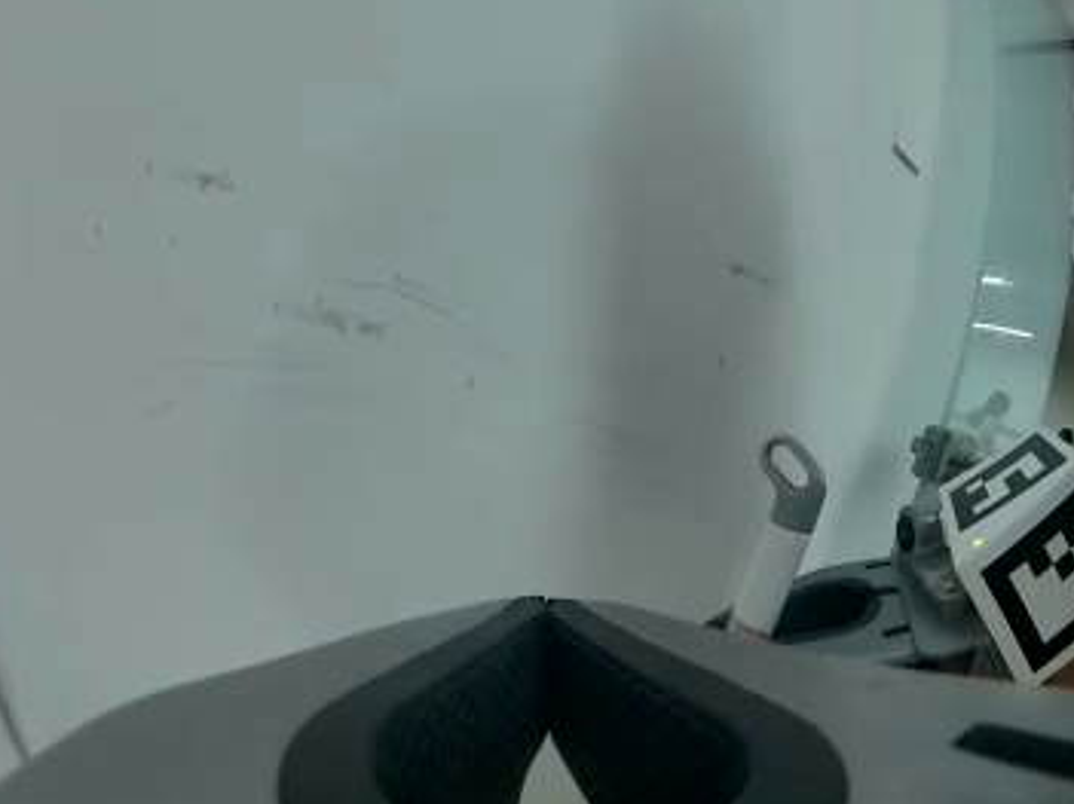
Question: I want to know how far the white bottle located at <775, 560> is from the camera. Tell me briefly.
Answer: It's roughly 203 millimetres from the lens.

